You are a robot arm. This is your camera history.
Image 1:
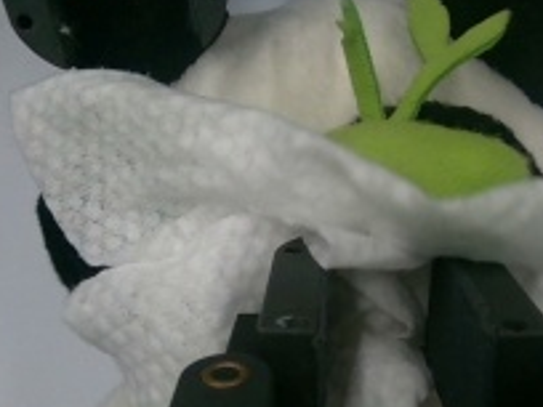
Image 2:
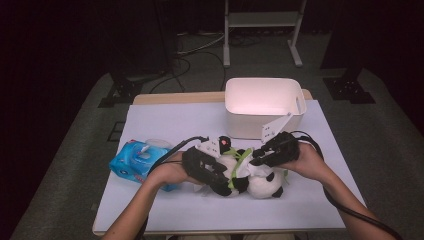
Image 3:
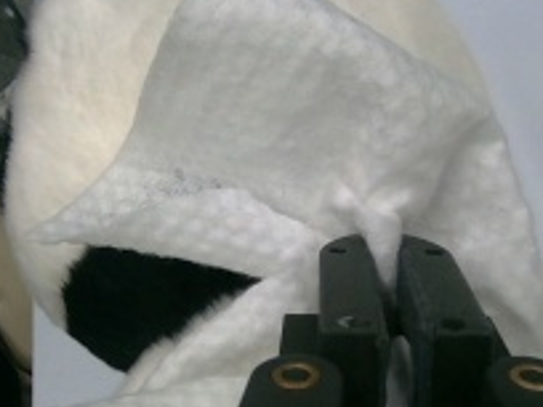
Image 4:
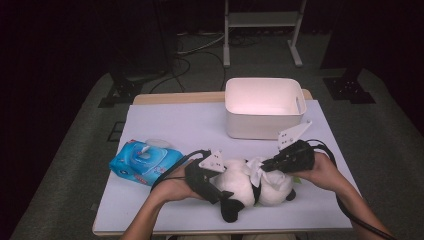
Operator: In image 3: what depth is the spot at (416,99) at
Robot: Maybe 110 mm.
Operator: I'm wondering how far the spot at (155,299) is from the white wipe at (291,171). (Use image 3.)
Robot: Around 39 mm.
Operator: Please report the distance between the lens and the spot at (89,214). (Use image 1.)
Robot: 106 mm.
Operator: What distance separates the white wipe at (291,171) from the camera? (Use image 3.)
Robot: It's about 118 mm away.
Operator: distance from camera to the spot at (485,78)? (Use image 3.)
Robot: 272 mm.
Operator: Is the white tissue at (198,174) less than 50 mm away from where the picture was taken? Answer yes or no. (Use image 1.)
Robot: No
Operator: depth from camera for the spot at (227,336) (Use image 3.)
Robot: Maybe 106 mm.
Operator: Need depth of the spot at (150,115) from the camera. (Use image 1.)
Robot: That's 97 mm.
